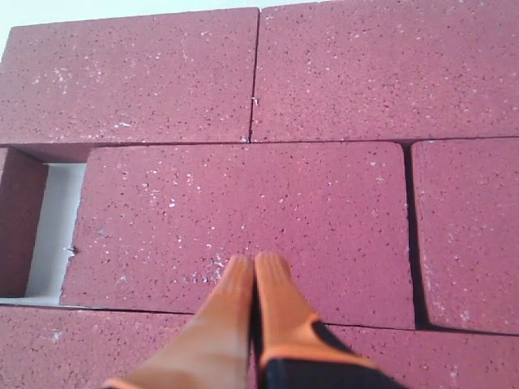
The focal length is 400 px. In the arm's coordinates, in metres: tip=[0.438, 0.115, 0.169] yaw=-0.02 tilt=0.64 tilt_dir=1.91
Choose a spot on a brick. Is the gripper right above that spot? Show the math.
Brick: pixel (465, 178)
Going straight down, the gripper lands at: (308, 280)
Gap right in the picture ≈ 0.098 m
Gap up in the picture ≈ 0.065 m
Picture right, in the arm's axes = (cos(yaw), sin(yaw)) = (cos(-0.02), sin(-0.02)) = (1.000, -0.020)
Picture up, in the arm's axes = (-sin(yaw), cos(yaw)) = (0.020, 1.000)
Move = gap right × picture right + gap up × picture up = 0.098 × (1.000, -0.020) + 0.065 × (0.020, 1.000) = (0.099, 0.063) m
Target = tip + move = (0.438, 0.115) + (0.099, 0.063) = (0.537, 0.178) m
Distance to move = √(0.099² + 0.063²) = 0.117 m
Lined up (within 0.02 m)? 0.117 ≥ 0.02, so no
